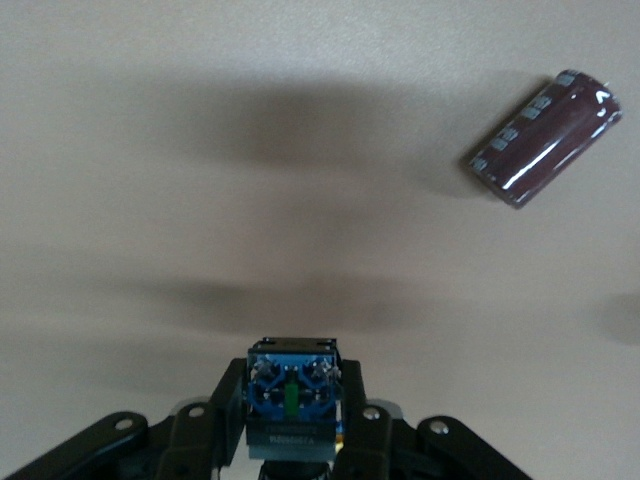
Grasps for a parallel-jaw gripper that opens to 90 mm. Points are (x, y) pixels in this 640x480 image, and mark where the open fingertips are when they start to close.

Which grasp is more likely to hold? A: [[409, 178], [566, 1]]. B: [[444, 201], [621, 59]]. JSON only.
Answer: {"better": "B", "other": "misses"}

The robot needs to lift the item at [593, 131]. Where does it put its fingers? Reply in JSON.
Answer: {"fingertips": [[492, 96], [563, 176]]}

